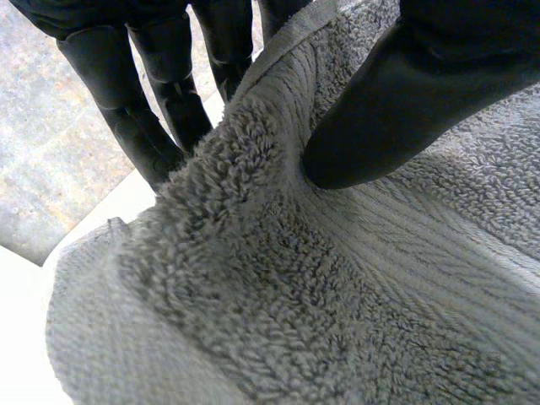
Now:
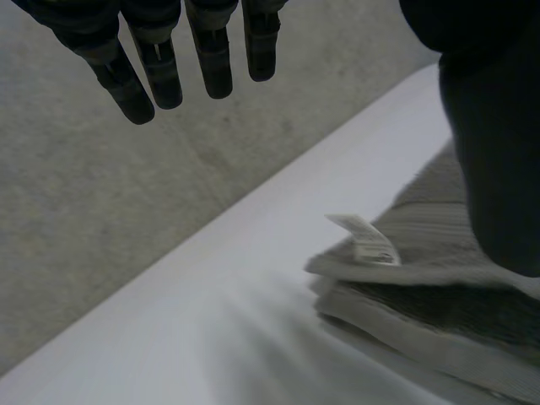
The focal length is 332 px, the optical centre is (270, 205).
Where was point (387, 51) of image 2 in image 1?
out of view
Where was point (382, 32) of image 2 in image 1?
out of view
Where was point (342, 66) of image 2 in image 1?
out of view
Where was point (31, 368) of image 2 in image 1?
[109, 207]
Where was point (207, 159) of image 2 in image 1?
out of view
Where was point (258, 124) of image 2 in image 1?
out of view
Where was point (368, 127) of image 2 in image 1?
out of view
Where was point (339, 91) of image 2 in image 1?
out of view
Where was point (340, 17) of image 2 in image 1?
out of view
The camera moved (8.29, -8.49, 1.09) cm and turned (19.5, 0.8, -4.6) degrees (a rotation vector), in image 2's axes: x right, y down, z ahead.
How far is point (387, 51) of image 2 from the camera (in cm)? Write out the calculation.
In image 1: out of view, so can't triangulate
Depth ≈ 84.2 cm
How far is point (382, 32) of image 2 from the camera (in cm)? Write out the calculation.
In image 1: out of view, so can't triangulate
Depth ≈ 82.9 cm
